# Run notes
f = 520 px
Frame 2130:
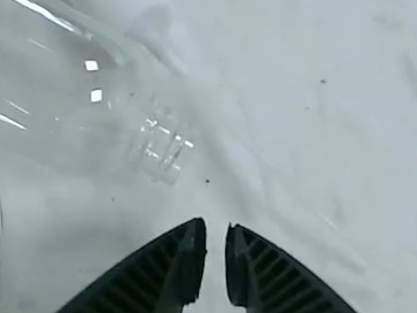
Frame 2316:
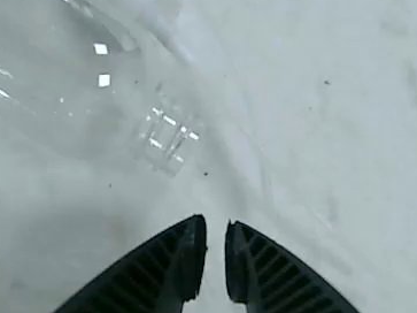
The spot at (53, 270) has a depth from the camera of 158 mm.
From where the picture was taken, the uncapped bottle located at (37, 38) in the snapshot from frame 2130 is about 176 mm away.
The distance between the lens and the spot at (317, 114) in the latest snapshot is 190 mm.
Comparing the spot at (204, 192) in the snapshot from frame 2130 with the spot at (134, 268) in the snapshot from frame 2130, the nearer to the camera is the spot at (134, 268) in the snapshot from frame 2130.
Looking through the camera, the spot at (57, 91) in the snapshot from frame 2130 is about 171 mm away.
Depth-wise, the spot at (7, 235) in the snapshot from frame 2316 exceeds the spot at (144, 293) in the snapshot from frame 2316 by 52 mm.
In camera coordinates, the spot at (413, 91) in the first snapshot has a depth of 190 mm.
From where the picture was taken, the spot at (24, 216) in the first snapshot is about 158 mm away.
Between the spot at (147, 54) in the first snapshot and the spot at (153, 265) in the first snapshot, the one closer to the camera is the spot at (153, 265) in the first snapshot.
